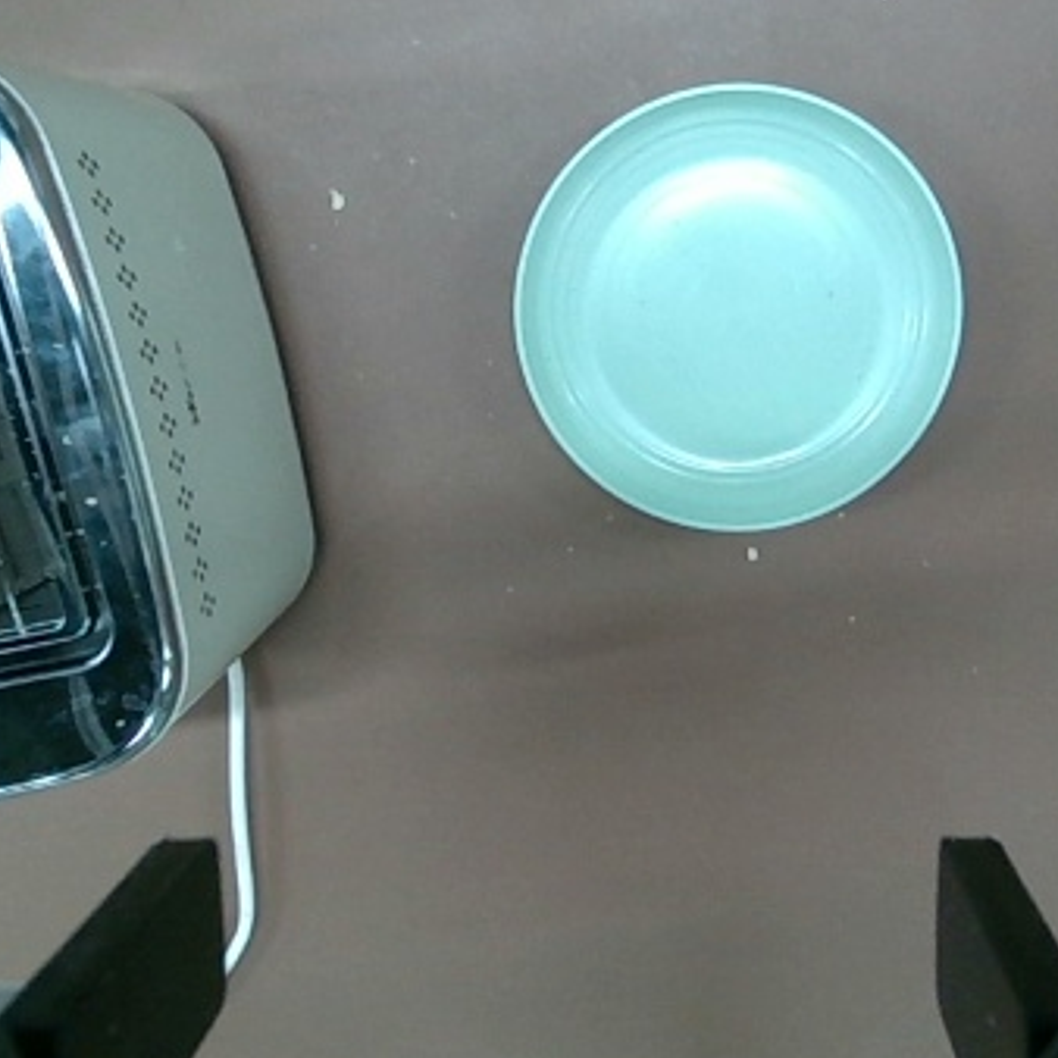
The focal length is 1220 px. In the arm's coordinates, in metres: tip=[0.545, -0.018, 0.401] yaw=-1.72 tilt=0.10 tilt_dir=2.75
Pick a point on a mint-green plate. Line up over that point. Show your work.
Mint-green plate: pixel (737, 298)
Going straight down, the gripper lands at: (658, 382)
Offset right in the image ≈ 0.036 m
Offset up in the image ≈ 0.037 m
Image right, in the arm's axes = (cos(yaw), sin(yaw)) = (cos(-1.72), sin(-1.72)) = (-0.149, -0.989)
Image up, in the arm's axes = (-sin(yaw), cos(yaw)) = (0.989, -0.149)
Move = offset right × image right + offset up × image up = 0.036 × (-0.149, -0.989) + 0.037 × (0.989, -0.149) = (0.031, -0.041) m
Target = tip + move = (0.545, -0.018) + (0.031, -0.041) = (0.576, -0.059) m
Distance to move = √(0.031² + (-0.041)²) = 0.051 m
Already lined up (within 0.02 m)? 0.051 ≥ 0.02, so no
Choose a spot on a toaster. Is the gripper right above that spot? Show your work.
Toaster: pixel (7, 242)
Going straight down, the gripper lands at: (658, 382)
Offset right in the image ≈ -0.196 m
Offset up in the image ≈ 0.076 m
Image right, in the arm's axes = (cos(yaw), sin(yaw)) = (cos(-1.72), sin(-1.72)) = (-0.149, -0.989)
Image up, in the arm's axes = (-sin(yaw), cos(yaw)) = (0.989, -0.149)
Move = offset right × image right + offset up × image up = -0.196 × (-0.149, -0.989) + 0.076 × (0.989, -0.149) = (0.104, 0.183) m
Target = tip + move = (0.545, -0.018) + (0.104, 0.183) = (0.649, 0.165) m
Distance to move = √(0.104² + 0.183²) = 0.210 m
Lined up (within 0.02 m)? 0.210 ≥ 0.02, so no
